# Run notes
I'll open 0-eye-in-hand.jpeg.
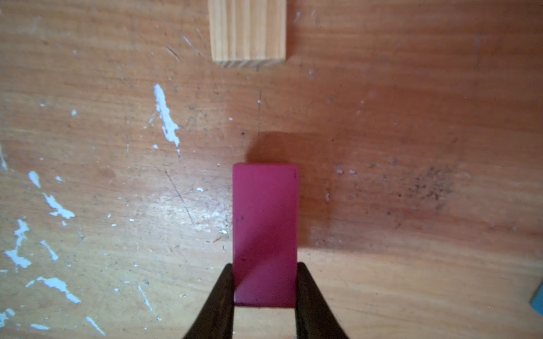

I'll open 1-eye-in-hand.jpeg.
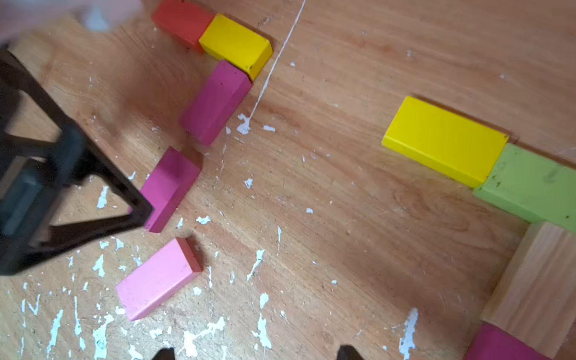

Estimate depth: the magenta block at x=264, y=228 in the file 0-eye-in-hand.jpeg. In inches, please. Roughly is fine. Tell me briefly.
Around 3 in.
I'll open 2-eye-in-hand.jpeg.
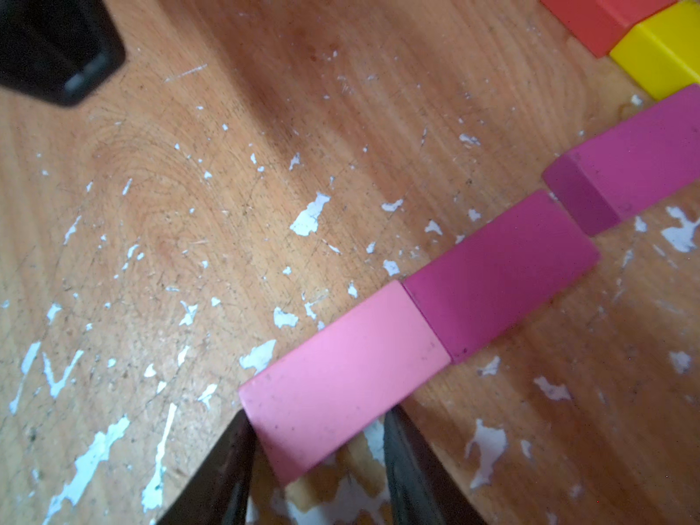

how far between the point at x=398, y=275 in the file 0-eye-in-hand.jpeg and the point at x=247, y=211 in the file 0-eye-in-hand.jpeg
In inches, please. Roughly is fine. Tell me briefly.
Around 4 in.
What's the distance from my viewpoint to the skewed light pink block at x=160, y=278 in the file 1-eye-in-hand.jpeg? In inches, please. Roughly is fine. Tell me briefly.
8 in, roughly.
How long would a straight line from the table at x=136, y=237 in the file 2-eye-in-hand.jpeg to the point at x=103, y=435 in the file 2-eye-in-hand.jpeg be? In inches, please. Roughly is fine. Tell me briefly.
roughly 3 in
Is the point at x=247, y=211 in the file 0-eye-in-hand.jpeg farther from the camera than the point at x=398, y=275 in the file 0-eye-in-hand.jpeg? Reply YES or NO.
NO
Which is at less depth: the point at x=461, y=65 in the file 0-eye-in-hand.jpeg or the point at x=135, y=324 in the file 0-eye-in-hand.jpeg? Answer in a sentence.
The point at x=461, y=65 in the file 0-eye-in-hand.jpeg is closest.
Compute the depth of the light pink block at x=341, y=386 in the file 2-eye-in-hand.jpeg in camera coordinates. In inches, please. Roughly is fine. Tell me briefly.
4 in, roughly.
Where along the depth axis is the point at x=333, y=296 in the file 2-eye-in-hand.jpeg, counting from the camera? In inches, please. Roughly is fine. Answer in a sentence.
That's 4 in.
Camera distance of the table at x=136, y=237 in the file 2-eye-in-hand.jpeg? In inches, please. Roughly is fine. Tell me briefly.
5 in from the camera.
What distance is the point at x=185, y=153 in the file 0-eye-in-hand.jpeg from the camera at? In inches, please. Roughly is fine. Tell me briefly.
Looks like 4 in.
